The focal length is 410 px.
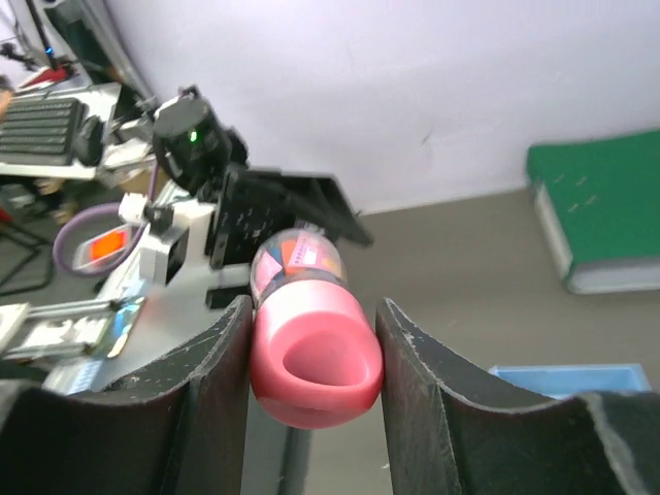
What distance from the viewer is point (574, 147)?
783 millimetres

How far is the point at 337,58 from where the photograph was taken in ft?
2.542

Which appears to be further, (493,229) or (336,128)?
(336,128)

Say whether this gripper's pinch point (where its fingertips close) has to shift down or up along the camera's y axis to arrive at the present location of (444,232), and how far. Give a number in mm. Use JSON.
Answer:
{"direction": "up", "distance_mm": 58}

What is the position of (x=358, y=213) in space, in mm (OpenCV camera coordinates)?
(71, -92, 1014)

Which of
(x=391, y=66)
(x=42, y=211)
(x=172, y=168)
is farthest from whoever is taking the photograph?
(x=42, y=211)

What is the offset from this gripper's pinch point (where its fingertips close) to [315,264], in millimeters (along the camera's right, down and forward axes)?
(-2, -15, 6)

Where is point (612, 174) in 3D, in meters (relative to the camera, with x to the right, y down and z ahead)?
(0.498, -0.134, 0.706)

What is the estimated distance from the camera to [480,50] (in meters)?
0.732

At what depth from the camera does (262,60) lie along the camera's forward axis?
2.610 ft

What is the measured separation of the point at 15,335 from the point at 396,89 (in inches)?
42.55

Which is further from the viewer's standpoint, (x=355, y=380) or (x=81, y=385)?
(x=81, y=385)

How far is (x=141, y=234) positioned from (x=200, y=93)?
2.127 feet

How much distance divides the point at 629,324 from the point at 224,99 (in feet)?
2.777

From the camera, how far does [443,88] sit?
79.1 cm

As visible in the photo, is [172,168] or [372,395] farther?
[172,168]

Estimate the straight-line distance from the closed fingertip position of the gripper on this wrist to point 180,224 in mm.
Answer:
218

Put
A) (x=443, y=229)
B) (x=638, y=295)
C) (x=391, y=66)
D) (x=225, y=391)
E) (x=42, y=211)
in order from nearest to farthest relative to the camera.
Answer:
(x=225, y=391)
(x=638, y=295)
(x=391, y=66)
(x=443, y=229)
(x=42, y=211)

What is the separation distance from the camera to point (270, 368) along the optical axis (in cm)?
11.6

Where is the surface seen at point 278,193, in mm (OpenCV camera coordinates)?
(-41, -46, 324)

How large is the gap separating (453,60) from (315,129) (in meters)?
0.312

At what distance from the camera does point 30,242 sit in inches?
113.11

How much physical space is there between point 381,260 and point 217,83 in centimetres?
50.4

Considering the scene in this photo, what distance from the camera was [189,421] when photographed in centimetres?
6.4

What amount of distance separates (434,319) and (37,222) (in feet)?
11.380

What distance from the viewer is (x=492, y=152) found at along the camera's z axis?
0.876 metres

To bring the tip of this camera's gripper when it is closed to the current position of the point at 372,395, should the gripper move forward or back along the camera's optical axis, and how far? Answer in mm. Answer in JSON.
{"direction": "back", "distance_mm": 29}
